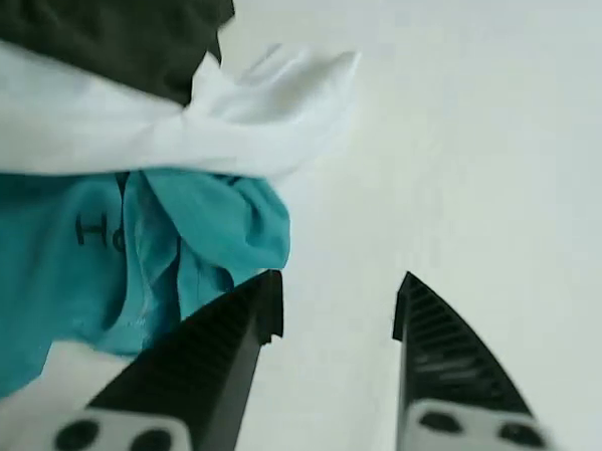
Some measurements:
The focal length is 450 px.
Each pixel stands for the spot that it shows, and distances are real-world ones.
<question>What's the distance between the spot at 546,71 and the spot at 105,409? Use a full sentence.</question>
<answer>The spot at 546,71 and the spot at 105,409 sit about 37.6 cm from each other.</answer>
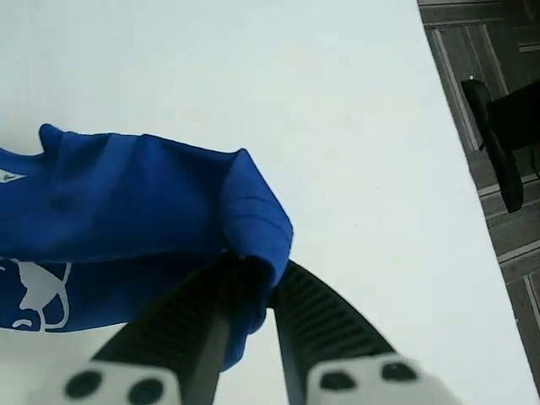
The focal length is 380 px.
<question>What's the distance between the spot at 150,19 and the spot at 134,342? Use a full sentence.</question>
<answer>The spot at 150,19 and the spot at 134,342 sit about 30.8 cm from each other.</answer>
